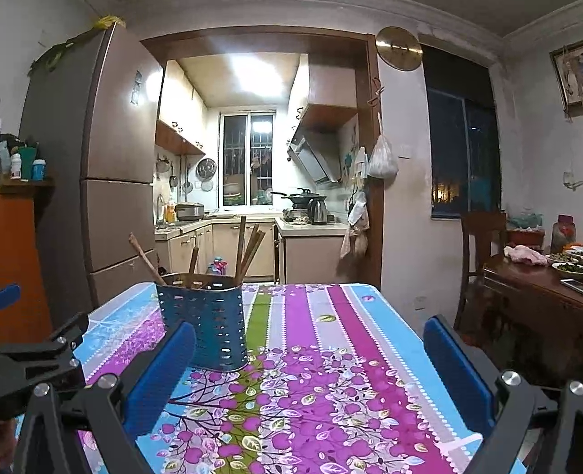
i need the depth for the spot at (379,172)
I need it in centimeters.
151.8 centimeters
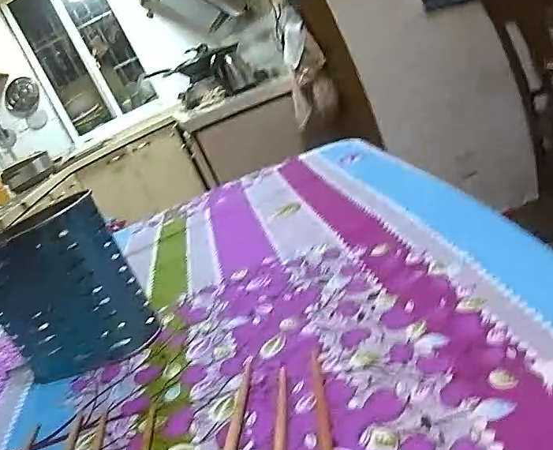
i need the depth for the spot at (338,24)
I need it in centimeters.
151.9 centimeters
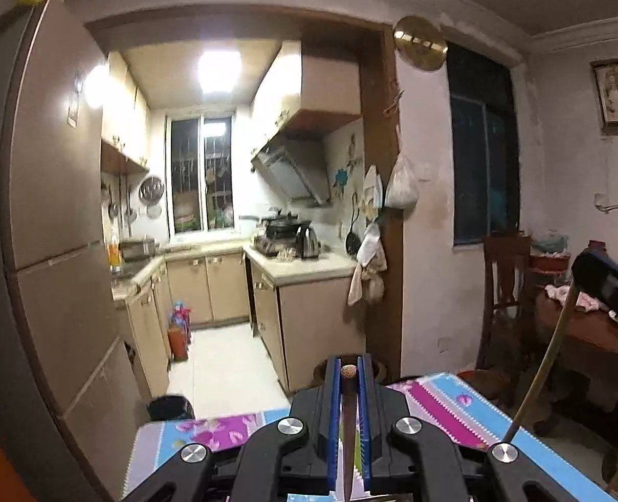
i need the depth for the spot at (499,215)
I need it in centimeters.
191.3 centimeters
